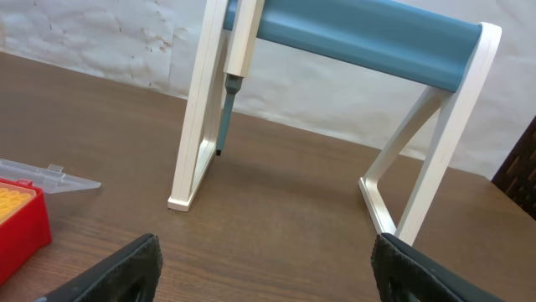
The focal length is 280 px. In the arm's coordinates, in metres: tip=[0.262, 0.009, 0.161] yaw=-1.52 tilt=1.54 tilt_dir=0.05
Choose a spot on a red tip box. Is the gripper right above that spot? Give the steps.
Red tip box: at (25, 226)
Where the gripper would land: below the image
Offset right in the image ≈ -0.174 m
Offset up in the image ≈ 0.089 m
Image right, in the arm's axes = (cos(yaw), sin(yaw)) = (cos(-1.52), sin(-1.52)) = (0.051, -0.999)
Image up, in the arm's axes = (-sin(yaw), cos(yaw)) = (0.999, 0.051)
Move = offset right × image right + offset up × image up = -0.174 × (0.051, -0.999) + 0.089 × (0.999, 0.051) = (0.080, 0.178) m
Target = tip + move = (0.262, 0.009) + (0.080, 0.178) = (0.342, 0.187) m
Distance to move = √(0.080² + 0.178²) = 0.195 m
Lined up (within 0.02 m)? 0.195 ≥ 0.02, so no
